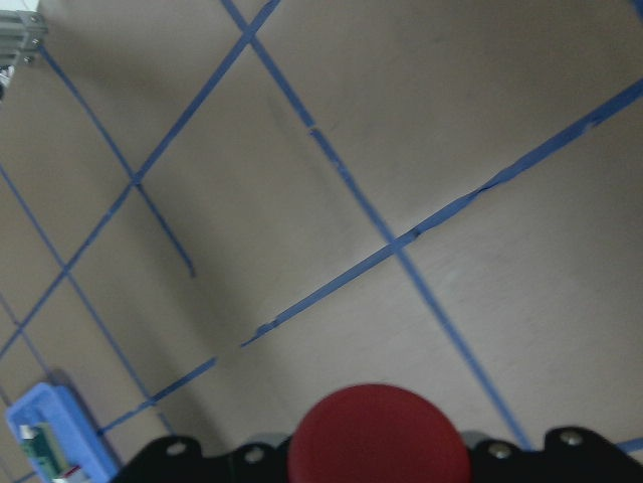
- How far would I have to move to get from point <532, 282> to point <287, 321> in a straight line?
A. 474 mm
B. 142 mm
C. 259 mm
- C
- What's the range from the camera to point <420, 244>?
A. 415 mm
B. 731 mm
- A
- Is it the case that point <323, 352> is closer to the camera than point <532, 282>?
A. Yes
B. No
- B
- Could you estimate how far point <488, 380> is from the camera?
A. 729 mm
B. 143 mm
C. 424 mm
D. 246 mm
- C
